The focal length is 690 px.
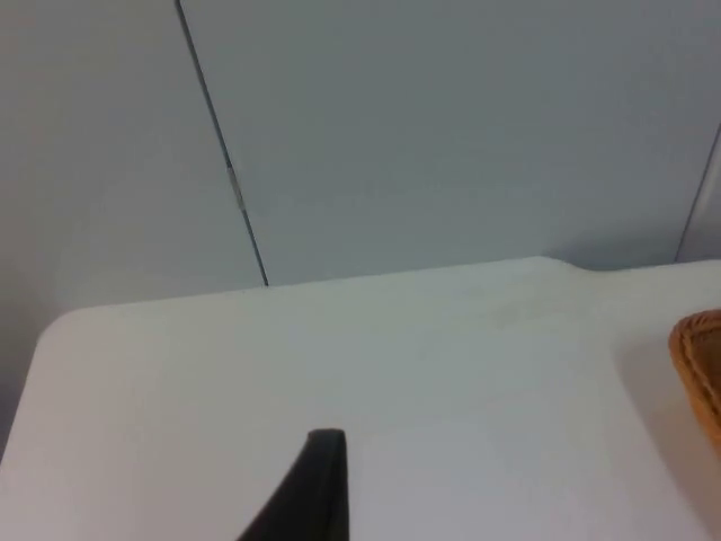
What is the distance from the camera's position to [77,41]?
0.47 meters

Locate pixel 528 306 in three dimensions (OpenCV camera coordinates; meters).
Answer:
(0.152, 0.021, 0.639)

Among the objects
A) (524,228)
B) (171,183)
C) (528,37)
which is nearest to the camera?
(528,37)

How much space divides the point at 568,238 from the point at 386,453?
0.917ft

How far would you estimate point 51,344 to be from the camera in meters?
0.65

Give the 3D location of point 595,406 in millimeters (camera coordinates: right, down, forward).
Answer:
(185, 99, 559)

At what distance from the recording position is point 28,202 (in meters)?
0.57

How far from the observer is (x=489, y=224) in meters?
0.64

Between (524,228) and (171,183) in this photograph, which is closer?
(171,183)

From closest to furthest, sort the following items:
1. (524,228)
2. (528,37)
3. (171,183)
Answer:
(528,37) → (171,183) → (524,228)

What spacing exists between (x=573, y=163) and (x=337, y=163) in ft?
0.67

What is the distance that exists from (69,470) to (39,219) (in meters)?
0.21

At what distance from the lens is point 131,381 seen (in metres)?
0.61

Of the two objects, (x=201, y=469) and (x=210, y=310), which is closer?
(x=201, y=469)

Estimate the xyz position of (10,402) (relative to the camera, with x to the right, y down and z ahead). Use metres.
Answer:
(-0.390, 0.132, 0.767)

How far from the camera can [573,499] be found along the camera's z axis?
50.7 cm

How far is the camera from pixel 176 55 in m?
0.48

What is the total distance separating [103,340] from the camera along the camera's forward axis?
650 millimetres

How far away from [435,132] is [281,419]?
26.7 centimetres

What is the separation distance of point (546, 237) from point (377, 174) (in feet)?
0.61

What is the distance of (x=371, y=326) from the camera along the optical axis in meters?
0.64

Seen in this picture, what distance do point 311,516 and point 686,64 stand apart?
1.821 ft
